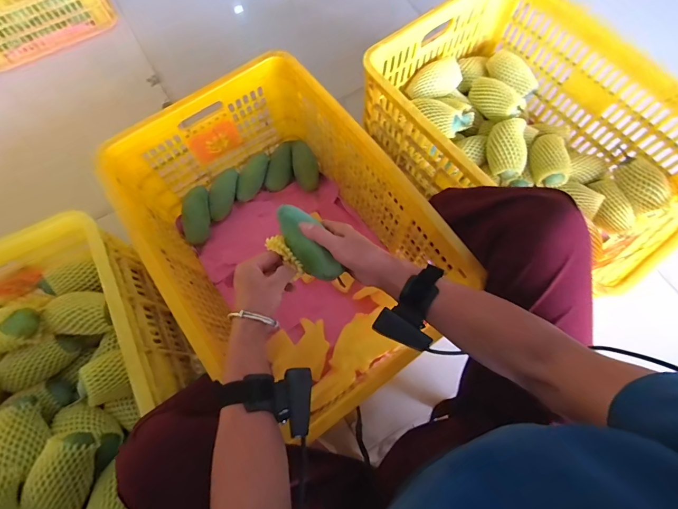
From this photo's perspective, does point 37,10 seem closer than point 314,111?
No

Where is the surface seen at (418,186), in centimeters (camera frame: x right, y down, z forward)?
(17.8, -15.1, 79.1)

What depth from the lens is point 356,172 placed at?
0.722m

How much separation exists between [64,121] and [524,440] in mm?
1559

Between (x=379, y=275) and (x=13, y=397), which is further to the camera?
(x=13, y=397)

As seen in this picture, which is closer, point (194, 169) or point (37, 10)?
point (194, 169)

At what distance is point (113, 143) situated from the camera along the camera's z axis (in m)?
0.614

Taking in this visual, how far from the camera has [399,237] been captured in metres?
0.717

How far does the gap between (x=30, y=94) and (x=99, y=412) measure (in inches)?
43.53

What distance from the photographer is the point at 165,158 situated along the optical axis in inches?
27.98

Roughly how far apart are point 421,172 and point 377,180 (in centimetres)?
13.7

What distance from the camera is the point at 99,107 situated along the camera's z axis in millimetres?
1244

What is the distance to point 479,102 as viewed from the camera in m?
0.809

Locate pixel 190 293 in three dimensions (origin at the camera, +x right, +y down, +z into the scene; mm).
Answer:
(-257, 67, 616)

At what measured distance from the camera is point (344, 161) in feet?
2.419

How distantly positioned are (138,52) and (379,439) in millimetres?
1356

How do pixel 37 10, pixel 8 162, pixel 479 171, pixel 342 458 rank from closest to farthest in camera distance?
1. pixel 342 458
2. pixel 479 171
3. pixel 37 10
4. pixel 8 162

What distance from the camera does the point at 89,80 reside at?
1184mm

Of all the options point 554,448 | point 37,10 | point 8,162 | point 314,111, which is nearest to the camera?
point 554,448

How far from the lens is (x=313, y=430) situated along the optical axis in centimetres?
45.7

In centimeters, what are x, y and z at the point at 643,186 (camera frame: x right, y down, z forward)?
(60.7, -13.6, 71.0)

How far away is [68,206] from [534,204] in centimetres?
149.7

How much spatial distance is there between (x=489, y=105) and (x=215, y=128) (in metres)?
0.597
